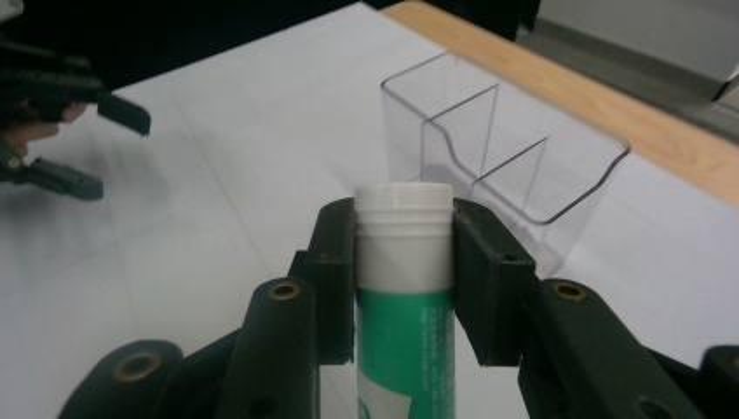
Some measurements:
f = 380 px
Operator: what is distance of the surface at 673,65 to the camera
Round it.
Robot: 52 in or so.
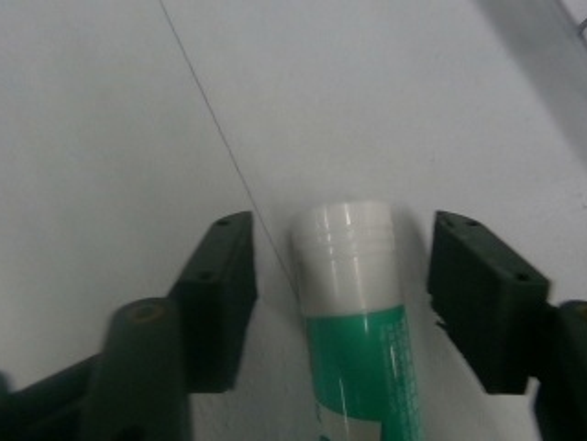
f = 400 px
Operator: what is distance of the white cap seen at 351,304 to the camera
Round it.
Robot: 3 in or so.
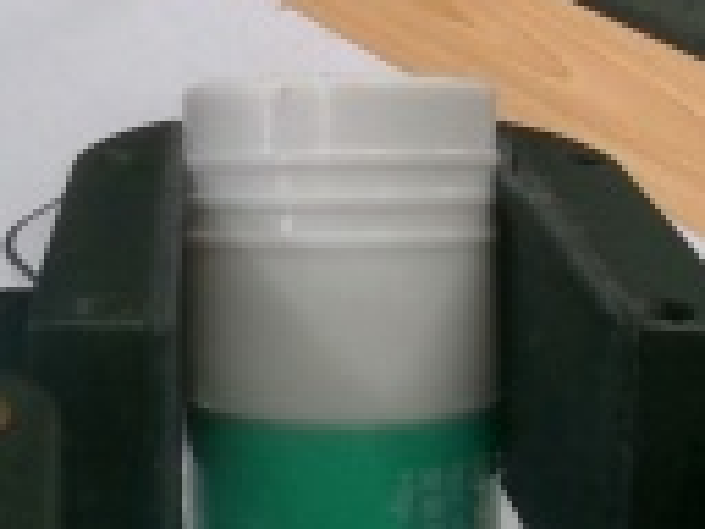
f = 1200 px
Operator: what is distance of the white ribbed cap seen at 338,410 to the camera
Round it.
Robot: 4 in or so.
